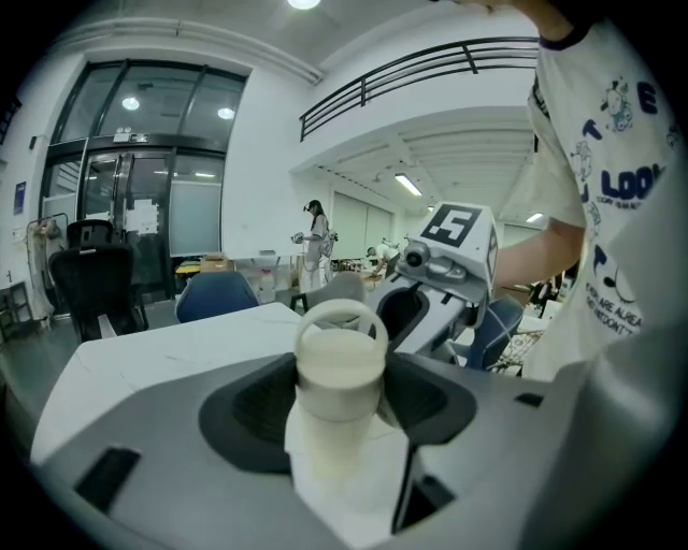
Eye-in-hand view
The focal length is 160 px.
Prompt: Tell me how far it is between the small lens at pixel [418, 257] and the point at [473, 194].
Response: Approx. 5.02 meters

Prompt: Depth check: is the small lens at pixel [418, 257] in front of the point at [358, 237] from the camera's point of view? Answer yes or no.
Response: Yes

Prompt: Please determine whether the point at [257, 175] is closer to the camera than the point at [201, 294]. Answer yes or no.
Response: No

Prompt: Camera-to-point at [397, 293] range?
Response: Approx. 0.18 meters

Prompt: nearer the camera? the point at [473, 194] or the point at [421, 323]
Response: The point at [421, 323]

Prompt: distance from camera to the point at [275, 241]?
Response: Approx. 2.91 meters

